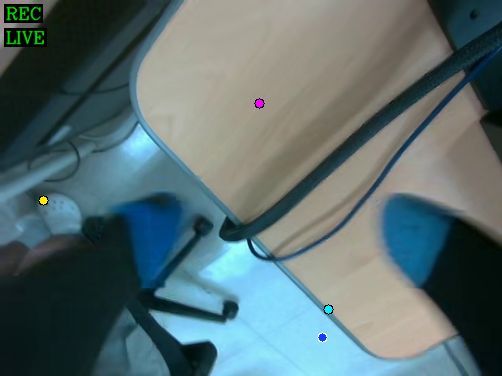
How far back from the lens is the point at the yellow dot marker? 104.4 cm
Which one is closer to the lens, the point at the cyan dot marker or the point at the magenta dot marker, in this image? the point at the magenta dot marker
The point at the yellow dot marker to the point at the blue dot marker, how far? 126.8 cm
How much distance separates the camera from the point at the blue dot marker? 140.5 cm
